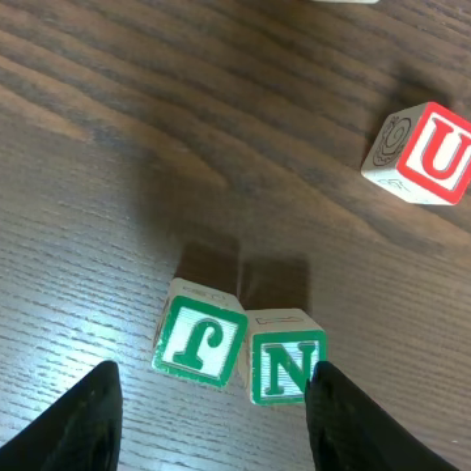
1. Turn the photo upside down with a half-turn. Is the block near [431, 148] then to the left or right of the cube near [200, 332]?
left
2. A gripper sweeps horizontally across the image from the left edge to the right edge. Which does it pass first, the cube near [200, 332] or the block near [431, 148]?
the cube
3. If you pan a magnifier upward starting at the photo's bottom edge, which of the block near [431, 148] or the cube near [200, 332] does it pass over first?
the cube
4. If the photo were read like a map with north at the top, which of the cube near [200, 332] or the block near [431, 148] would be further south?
the cube
